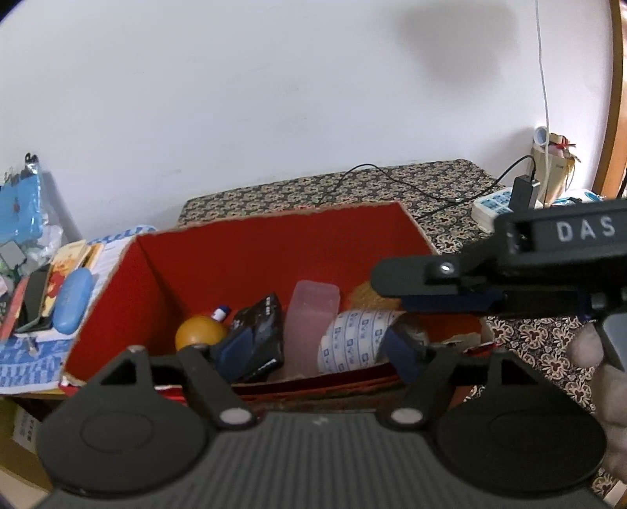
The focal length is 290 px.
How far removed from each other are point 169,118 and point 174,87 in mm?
72

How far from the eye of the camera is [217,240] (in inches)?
11.18

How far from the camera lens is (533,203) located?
0.415 metres

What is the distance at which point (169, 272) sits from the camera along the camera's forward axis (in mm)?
297

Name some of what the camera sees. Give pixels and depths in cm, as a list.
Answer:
- red box (251, 251): 29.8 cm

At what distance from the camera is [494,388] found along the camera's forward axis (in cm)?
6.4

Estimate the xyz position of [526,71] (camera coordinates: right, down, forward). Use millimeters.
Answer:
(631, -583, 583)

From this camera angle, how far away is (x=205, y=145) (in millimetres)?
579

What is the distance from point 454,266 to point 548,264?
0.040 meters

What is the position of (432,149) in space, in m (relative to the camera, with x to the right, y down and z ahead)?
(0.296, -0.298, 0.700)

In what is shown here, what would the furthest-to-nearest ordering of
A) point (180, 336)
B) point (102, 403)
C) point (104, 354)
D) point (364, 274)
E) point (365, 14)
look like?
point (365, 14)
point (364, 274)
point (180, 336)
point (104, 354)
point (102, 403)

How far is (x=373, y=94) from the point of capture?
1.930 ft

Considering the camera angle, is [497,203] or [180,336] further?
[497,203]

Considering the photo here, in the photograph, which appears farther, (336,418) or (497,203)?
(497,203)

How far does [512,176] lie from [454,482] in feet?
3.413

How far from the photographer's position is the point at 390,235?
1.004 feet

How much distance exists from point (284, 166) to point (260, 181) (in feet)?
0.223

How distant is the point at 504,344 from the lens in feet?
0.904
